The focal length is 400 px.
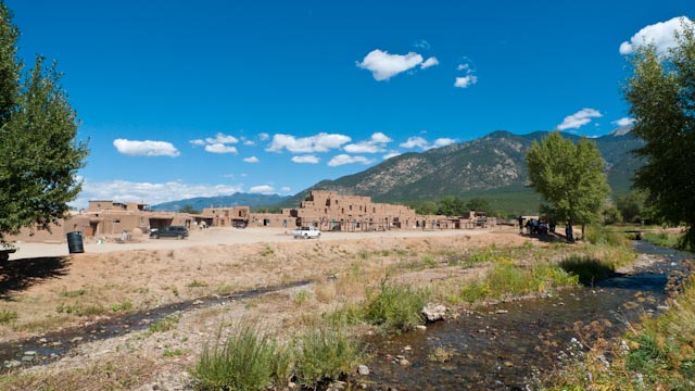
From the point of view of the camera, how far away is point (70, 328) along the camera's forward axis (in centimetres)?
1527

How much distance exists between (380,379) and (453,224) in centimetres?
6945

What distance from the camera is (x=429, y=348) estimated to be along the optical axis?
12078mm

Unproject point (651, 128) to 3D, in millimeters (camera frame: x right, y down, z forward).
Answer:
(14863, -3270, 19812)

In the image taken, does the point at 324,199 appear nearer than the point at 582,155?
No

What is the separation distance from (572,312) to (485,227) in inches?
2385

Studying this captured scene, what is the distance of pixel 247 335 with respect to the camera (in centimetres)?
858

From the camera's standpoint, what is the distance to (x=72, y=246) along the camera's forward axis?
2542cm

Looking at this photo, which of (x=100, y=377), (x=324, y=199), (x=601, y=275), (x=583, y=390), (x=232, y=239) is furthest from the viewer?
(x=324, y=199)

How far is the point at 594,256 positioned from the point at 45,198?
1302 inches

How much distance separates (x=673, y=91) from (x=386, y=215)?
56.4m

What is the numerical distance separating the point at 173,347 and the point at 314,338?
15.7 ft

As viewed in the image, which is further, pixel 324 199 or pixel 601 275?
pixel 324 199

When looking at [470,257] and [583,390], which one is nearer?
[583,390]

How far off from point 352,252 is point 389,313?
23529mm

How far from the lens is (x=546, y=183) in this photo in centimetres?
4716

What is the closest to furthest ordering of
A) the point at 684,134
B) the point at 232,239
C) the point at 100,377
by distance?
1. the point at 100,377
2. the point at 684,134
3. the point at 232,239

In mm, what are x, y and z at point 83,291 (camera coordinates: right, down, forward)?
(-12540, 4558, 19188)

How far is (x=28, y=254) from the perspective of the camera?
28.1 meters

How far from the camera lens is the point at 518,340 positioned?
12688 mm

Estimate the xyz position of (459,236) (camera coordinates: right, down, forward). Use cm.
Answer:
(1342, 486, 4831)

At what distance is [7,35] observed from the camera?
17781 millimetres

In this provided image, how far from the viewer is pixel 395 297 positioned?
14.3 m
